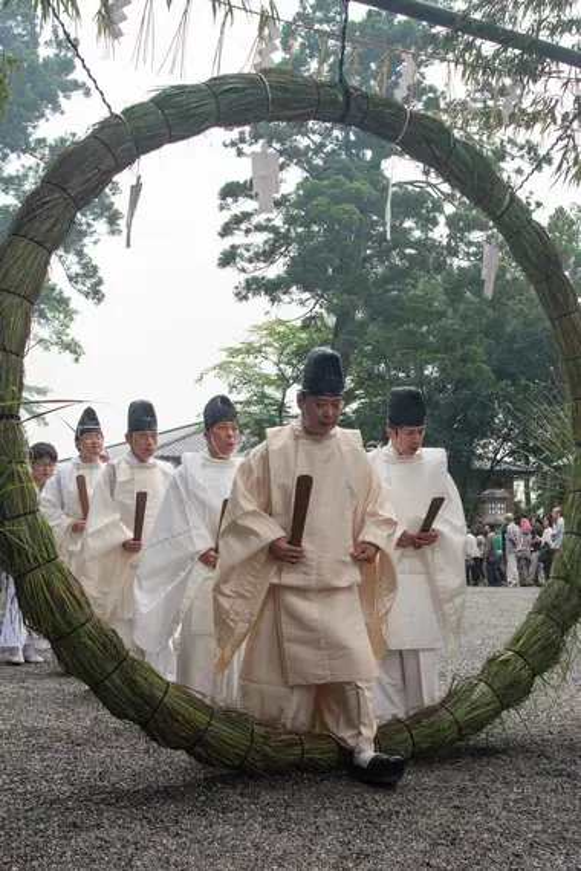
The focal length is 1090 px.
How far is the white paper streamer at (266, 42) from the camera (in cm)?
512.5
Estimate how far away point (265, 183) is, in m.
5.309
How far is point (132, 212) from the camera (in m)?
4.727
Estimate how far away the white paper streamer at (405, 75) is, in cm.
601.6
